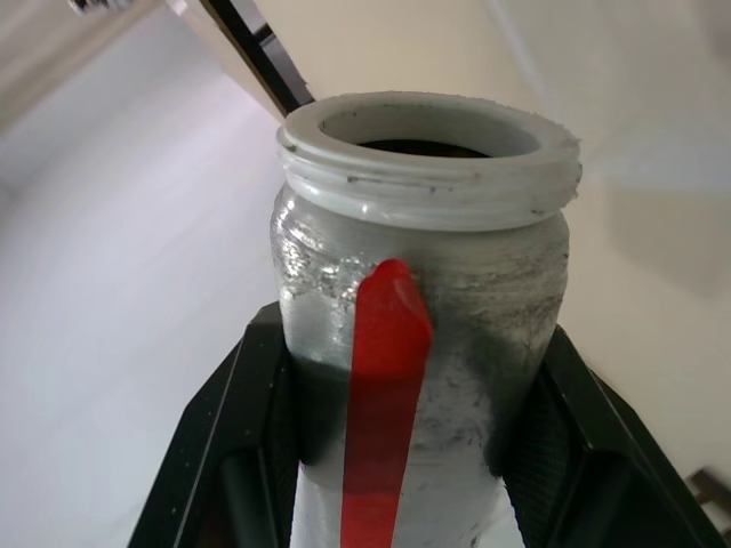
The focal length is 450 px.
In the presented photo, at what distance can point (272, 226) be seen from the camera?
67 millimetres

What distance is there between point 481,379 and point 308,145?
3.8cm

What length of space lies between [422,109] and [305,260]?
3.1 cm

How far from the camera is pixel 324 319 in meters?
0.061

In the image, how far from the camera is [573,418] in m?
0.061

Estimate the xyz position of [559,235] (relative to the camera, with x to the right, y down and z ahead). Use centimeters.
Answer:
(2.7, -0.5, 6.2)

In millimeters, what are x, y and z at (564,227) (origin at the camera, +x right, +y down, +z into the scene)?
(28, -7, 64)

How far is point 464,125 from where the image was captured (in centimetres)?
7.0

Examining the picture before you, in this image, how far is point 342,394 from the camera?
0.212 ft

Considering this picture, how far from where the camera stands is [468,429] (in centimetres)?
6.5

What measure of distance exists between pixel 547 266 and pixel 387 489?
0.137 ft

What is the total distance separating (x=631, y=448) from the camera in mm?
58

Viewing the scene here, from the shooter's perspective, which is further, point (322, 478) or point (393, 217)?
point (322, 478)

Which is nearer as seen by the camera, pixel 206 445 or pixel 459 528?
pixel 206 445

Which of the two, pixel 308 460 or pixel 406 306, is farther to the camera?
pixel 308 460

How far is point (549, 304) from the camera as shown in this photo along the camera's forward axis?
62 mm

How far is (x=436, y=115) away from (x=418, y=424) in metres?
0.047

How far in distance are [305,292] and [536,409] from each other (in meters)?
0.039

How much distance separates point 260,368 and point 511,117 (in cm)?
5.3

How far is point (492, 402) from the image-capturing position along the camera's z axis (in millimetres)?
64

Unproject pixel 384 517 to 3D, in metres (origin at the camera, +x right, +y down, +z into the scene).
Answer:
(0.003, 0.041, 0.075)
